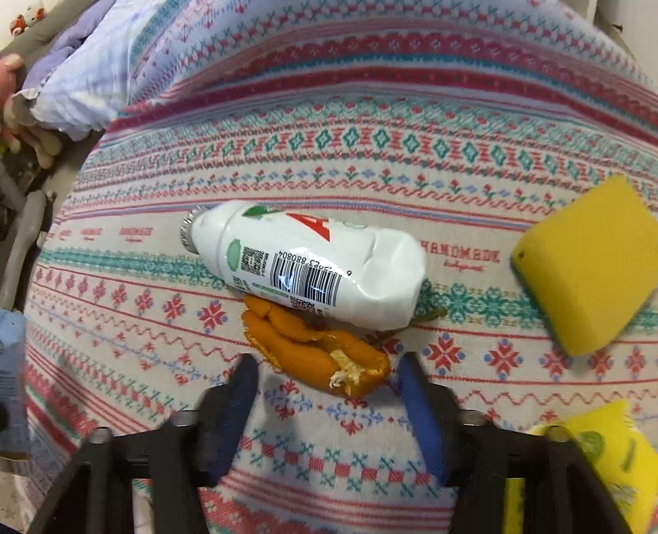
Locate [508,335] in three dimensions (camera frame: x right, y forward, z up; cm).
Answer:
(8.4, 10.0, -2.8)

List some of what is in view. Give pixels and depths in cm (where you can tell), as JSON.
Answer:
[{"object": "crushed white plastic bottle", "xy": [309, 267], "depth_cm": 9.3}, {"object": "orange peel", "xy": [316, 355], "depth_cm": 10.1}, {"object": "yellow packet", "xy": [596, 452]}, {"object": "yellow sponge", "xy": [583, 267]}]

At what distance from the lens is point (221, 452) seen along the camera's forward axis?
6.0 centimetres

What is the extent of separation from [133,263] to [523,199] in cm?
27.0

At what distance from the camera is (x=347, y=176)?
0.486ft

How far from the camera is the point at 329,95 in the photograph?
16.2cm

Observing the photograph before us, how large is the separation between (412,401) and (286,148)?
16.4 cm

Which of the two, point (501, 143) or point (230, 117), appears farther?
point (230, 117)

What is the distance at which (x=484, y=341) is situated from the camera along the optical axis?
0.10m

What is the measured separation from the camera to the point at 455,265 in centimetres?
11.8

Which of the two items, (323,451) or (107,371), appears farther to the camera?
(107,371)

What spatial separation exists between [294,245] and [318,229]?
0.43 inches

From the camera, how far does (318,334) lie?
10.4 cm

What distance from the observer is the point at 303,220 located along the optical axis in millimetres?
103

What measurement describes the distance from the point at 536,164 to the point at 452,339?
0.429 ft

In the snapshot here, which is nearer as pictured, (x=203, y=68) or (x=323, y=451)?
(x=323, y=451)

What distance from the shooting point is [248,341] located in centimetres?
12.6

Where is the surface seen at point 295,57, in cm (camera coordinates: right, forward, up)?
(-2.0, 13.5, 14.4)
